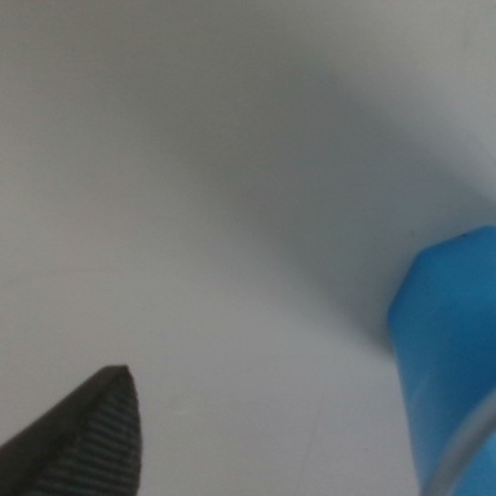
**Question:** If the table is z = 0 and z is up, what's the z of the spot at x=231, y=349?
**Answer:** 0.0 centimetres.

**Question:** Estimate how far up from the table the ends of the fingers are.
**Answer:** 4.3 centimetres.

